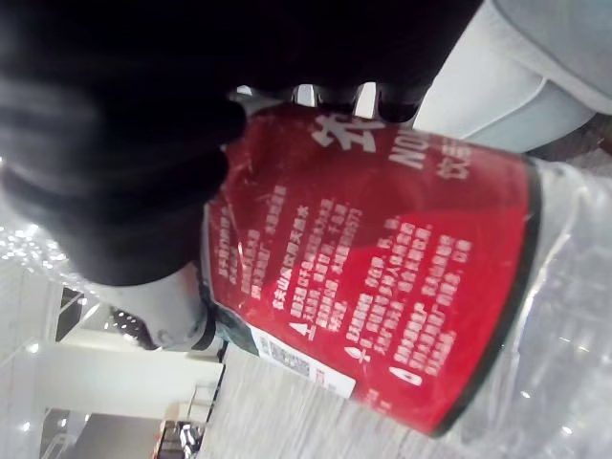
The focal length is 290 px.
[INFO] distance from camera to the spot at pixel (x=553, y=437) (centimeters): 7
[INFO] estimated depth of the spot at pixel (x=249, y=232) (centimeters): 8
[INFO] the spot at pixel (x=525, y=313) distance to camera (centimeters): 7
[INFO] measured depth of the spot at pixel (x=511, y=192) (centimeters): 7
[INFO] camera depth of the spot at pixel (x=239, y=316) (centimeters): 9
[INFO] the spot at pixel (x=395, y=149) distance to camera (centimeters): 7
[INFO] the spot at pixel (x=423, y=291) camera range (centimeters): 7
